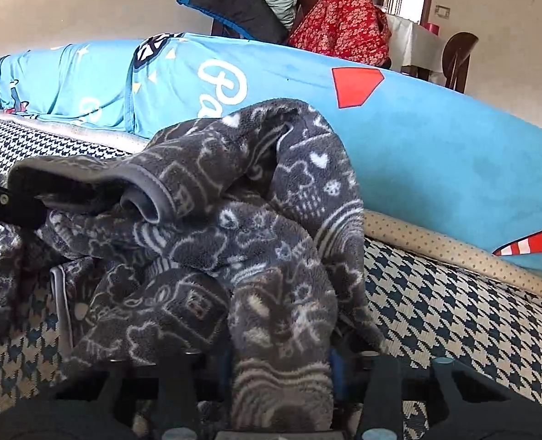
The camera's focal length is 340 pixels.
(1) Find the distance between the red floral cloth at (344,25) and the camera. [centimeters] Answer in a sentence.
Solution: From the lens, the red floral cloth at (344,25) is about 113.0 centimeters away.
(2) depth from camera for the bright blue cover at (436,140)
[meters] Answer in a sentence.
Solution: Along the camera's viewing axis, the bright blue cover at (436,140) is 0.335 meters out.
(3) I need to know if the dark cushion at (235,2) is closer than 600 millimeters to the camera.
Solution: no
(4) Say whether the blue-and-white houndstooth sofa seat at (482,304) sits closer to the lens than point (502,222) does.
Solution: yes
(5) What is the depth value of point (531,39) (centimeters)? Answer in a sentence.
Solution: In this image, the depth of point (531,39) is roughly 234.2 centimeters.
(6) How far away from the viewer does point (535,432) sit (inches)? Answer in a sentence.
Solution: From the lens, point (535,432) is about 1.6 inches away.
